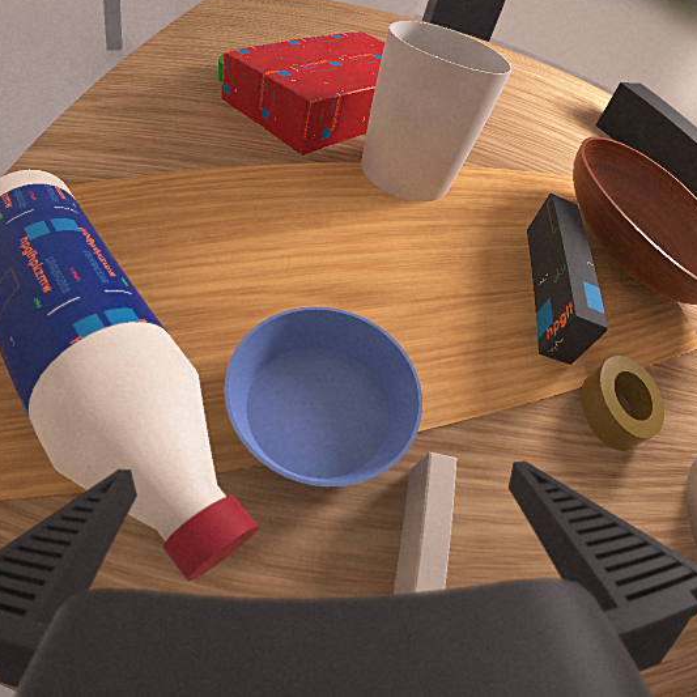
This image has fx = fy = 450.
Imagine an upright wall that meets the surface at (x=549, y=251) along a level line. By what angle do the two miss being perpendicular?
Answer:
90 deg
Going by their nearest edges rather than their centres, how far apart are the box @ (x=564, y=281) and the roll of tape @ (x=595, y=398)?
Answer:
1.3 centimeters
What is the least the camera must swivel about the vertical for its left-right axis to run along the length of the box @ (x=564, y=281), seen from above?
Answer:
78 deg
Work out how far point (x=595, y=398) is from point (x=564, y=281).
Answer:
6.8 centimeters
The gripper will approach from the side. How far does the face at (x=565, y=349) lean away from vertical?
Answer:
0 deg
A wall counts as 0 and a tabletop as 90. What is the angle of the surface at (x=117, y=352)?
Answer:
75 deg
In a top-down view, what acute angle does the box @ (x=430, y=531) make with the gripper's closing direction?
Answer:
78 deg
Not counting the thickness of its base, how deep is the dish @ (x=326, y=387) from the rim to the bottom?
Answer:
2.1 centimeters
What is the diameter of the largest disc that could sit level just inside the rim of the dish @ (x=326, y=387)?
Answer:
7.8 centimeters
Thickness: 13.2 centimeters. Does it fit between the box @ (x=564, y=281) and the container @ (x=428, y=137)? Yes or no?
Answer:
no
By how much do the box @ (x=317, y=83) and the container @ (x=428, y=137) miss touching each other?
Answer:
1.7 centimeters
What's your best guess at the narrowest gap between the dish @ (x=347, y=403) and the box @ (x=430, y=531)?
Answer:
0.8 centimeters
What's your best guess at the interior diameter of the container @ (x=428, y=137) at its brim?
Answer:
7.8 centimeters
